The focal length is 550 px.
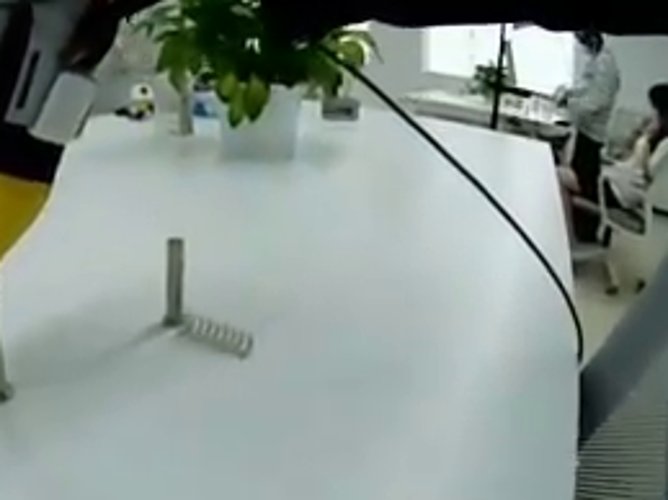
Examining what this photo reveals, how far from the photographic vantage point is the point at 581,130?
3.033 meters

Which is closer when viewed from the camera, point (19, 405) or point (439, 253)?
point (19, 405)

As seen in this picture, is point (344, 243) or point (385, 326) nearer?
point (385, 326)

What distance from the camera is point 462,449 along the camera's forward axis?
26.9cm

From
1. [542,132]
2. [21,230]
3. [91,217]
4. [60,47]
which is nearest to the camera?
[60,47]

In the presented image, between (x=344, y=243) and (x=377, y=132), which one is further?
(x=377, y=132)

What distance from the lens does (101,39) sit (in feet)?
0.662

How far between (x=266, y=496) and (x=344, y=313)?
195mm

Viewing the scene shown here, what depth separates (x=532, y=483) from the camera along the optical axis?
250 mm

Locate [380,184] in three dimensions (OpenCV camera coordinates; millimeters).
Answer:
(73, -98, 828)

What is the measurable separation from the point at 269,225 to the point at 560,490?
1.326ft

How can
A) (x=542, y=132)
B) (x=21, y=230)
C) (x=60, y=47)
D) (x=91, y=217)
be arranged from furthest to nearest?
1. (x=542, y=132)
2. (x=91, y=217)
3. (x=21, y=230)
4. (x=60, y=47)

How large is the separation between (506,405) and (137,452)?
0.215 meters

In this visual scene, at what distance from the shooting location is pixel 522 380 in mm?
343

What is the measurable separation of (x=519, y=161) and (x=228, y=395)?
3.793 feet

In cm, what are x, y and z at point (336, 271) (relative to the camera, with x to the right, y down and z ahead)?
(0.2, 1.9, 47.3)

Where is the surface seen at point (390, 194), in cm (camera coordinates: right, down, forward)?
(8.2, -7.7, 76.8)

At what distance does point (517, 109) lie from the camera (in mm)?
3108

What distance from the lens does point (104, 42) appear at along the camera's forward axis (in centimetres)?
20.4

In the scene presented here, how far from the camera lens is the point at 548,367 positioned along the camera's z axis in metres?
0.364

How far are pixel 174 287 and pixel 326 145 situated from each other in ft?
2.634

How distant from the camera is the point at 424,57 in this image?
5224 mm

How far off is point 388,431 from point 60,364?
19.1 centimetres
